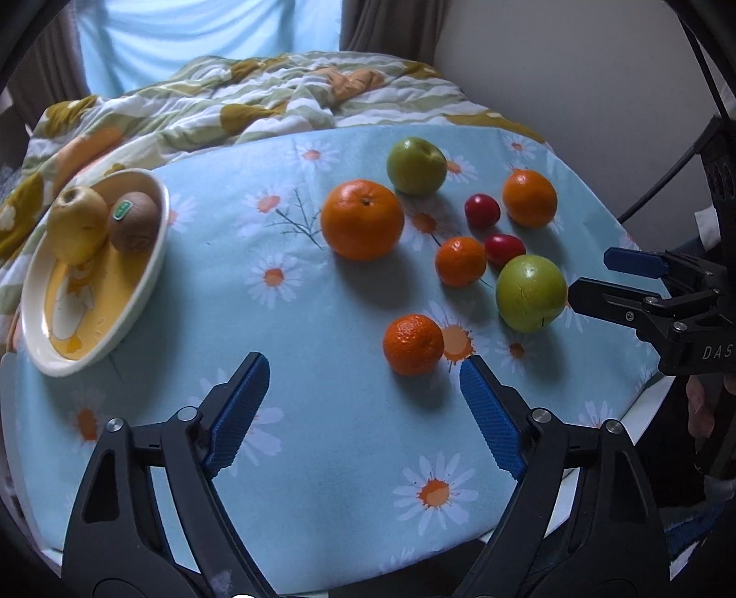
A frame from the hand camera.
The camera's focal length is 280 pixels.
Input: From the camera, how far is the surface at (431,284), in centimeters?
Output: 20.4 cm
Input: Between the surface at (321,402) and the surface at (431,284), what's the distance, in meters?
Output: 0.112 m
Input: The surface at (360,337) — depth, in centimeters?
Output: 17.8 cm
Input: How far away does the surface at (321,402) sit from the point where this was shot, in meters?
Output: 0.155 m
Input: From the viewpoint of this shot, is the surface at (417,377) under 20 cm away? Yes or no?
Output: yes
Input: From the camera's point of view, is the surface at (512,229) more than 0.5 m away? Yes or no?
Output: no
